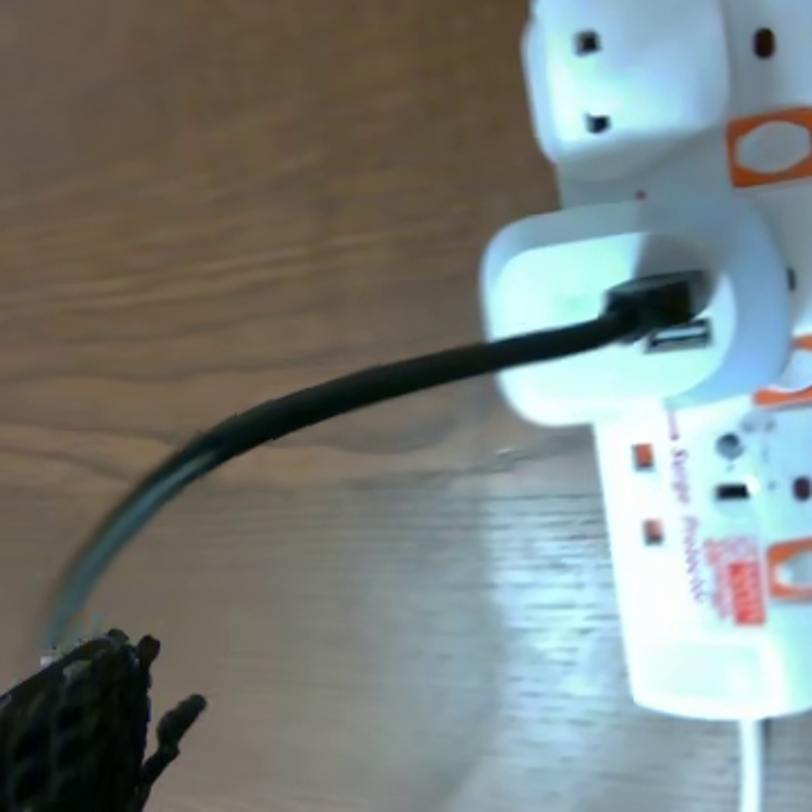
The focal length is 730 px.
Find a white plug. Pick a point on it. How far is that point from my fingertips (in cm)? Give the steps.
Where the fingertips would meet: pixel (481, 671), depth: about 9.5 cm
White plug: pixel (628, 57), depth: about 17.2 cm
Ahead = object depth - fingertip depth = 17.2 - 9.5 = 7.7 cm
Right of the fingertips: about 3.5 cm
Down from the fingertips: about -11.6 cm
Total distance = sqrt(ahead^2 + right^2 + down^2) = sqrt(7.7^2 + 3.5^2 + (-11.6)^2) = 14.4 cm
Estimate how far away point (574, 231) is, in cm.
16.1
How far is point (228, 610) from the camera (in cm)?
30.9
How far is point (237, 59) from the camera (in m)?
0.241
